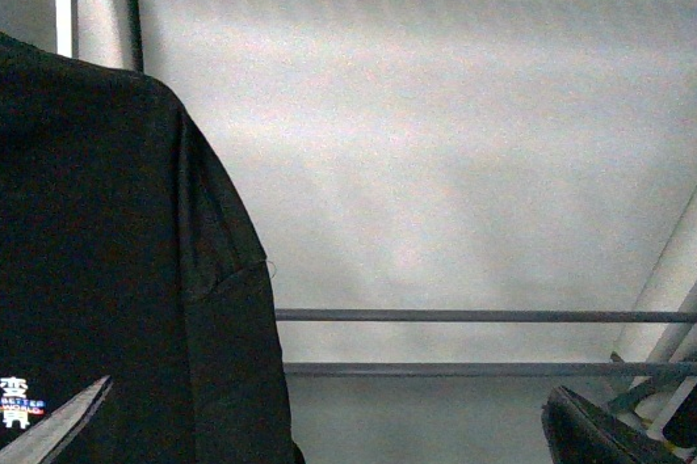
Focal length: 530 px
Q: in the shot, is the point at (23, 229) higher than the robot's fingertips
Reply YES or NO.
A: YES
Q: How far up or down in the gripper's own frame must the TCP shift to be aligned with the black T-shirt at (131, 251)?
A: 0.062 meters down
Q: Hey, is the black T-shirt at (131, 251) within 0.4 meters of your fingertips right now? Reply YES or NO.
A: YES
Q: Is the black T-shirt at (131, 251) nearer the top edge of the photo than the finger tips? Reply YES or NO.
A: YES
